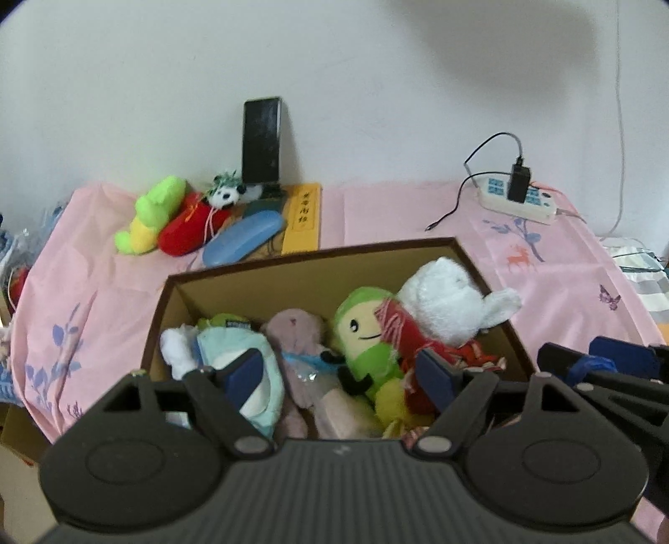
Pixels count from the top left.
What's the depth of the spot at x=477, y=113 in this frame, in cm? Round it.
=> 51cm.
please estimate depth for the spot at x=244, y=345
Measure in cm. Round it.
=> 26cm.
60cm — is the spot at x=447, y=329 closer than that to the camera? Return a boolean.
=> True
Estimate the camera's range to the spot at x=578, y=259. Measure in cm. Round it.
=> 44cm.
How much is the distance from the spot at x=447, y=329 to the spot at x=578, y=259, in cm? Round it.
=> 40cm.
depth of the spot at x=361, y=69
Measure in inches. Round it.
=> 18in.
